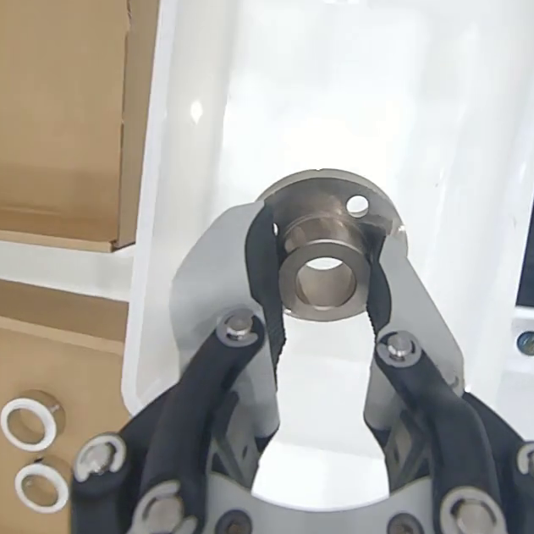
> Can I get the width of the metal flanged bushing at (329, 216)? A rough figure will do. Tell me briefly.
About 4 centimeters, judging by the image.
